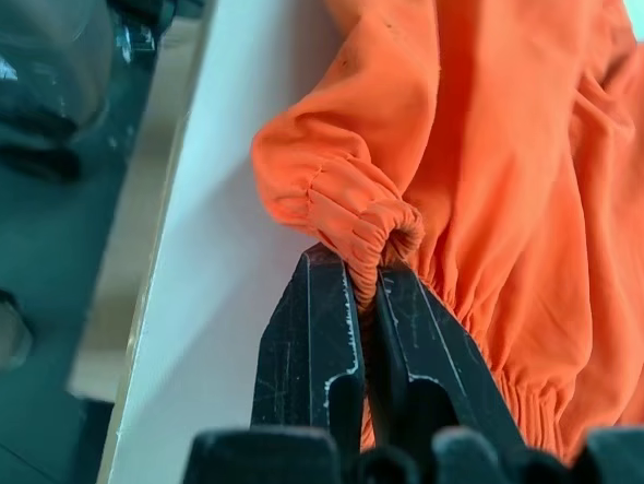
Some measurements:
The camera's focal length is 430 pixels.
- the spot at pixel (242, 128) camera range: 0.129 meters.
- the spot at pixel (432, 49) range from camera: 0.110 meters.
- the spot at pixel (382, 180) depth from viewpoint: 0.094 meters.
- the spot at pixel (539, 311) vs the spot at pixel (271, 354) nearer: The spot at pixel (271, 354).
